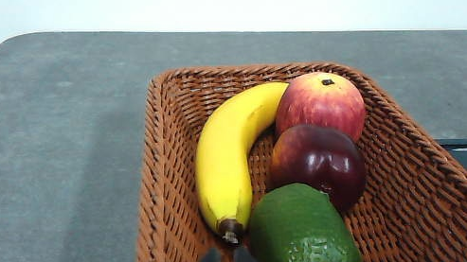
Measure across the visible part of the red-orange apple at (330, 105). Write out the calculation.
True size ≈ 6.6 cm
Opposite edges: (280, 101), (365, 109)
Apparent size = √((365 - 280)² + (109 - 101)²) = 85 px
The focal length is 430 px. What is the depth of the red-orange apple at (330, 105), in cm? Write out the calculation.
Depth = focal length · true size / apparent size = 430 · 6.6 / 85 = 33.4 cm
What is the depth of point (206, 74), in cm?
39.4
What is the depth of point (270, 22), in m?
0.706
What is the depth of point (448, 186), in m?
0.263
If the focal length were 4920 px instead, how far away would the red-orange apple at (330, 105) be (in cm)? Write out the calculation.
Depth = focal length · true size / apparent size = 4920 · 6.6 / 85 = 382.0 cm
